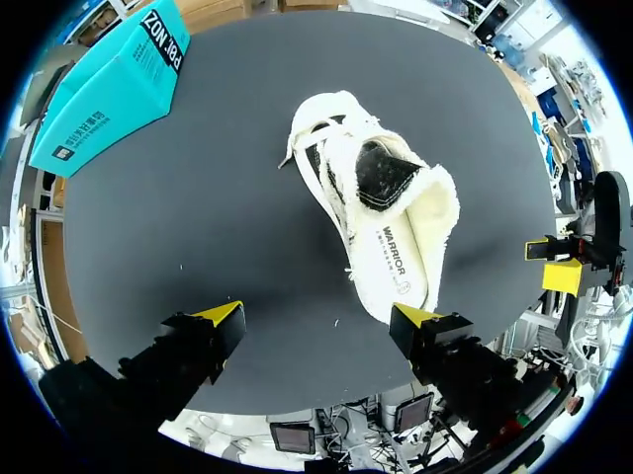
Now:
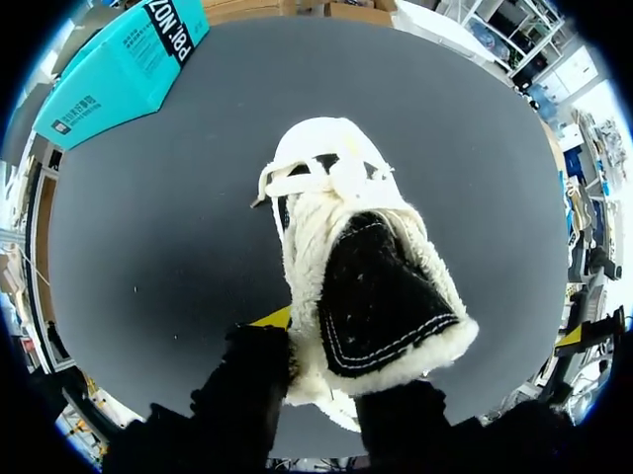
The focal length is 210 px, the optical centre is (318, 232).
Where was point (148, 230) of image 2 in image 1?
[187, 210]
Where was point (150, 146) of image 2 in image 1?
[170, 144]
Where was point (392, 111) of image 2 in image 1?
[367, 81]
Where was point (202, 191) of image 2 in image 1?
[233, 165]
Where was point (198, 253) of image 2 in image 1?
[241, 214]
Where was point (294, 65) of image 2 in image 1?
[281, 58]
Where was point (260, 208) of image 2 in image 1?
[287, 166]
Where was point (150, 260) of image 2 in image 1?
[194, 235]
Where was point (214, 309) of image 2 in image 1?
[264, 257]
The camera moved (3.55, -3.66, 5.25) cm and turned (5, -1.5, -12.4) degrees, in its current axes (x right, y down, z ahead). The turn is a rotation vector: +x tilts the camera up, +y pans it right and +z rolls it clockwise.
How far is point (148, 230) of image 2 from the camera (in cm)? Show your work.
Same point in image 1: (187, 210)
Lens distortion: too large to triangulate
Depth by eye ~ 16.5 cm
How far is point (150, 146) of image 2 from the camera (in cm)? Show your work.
Same point in image 1: (170, 144)
Lens distortion: too large to triangulate
Depth by eye ~ 17.6 cm
